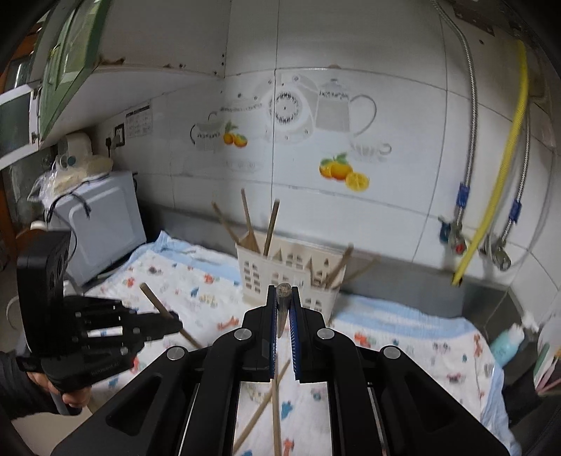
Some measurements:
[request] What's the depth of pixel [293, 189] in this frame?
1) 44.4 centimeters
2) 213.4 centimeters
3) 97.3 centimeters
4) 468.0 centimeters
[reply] 1)
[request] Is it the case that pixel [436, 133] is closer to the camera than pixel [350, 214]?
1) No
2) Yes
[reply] 2)
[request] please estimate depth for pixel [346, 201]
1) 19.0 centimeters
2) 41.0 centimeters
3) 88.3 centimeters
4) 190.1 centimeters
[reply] 2)
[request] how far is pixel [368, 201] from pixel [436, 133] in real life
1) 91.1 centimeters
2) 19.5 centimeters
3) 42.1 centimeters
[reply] 2)
